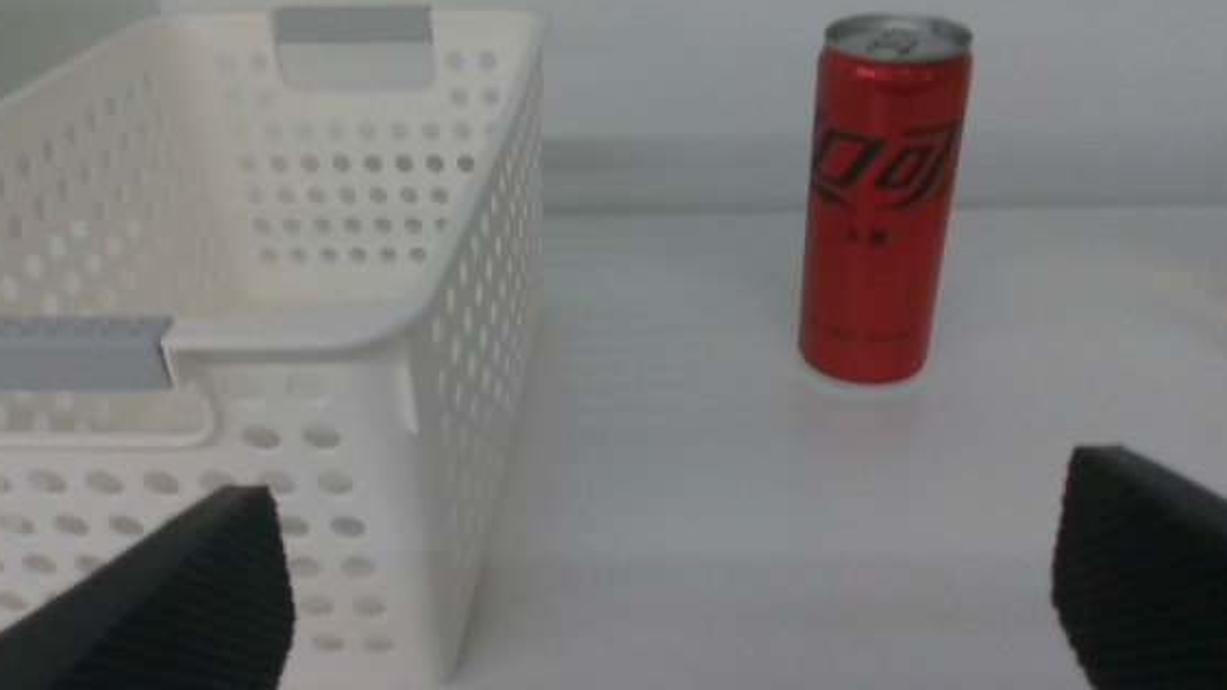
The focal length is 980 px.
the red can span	0.149 meters
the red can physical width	0.053 meters
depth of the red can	0.349 meters
